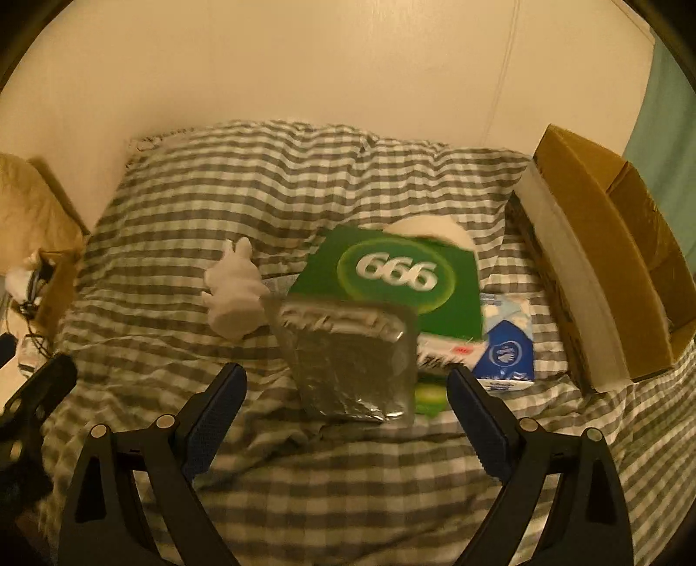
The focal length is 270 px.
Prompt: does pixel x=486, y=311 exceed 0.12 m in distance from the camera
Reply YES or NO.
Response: YES

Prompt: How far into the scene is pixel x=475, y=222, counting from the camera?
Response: Looks like 24.3 cm.

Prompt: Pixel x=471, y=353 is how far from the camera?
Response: 10.8 cm or so.

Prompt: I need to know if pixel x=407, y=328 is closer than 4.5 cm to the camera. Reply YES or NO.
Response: NO

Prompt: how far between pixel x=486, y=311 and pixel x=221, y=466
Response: Just about 19.7 cm.

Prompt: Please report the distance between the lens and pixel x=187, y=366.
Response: Somewhere near 15.9 cm.

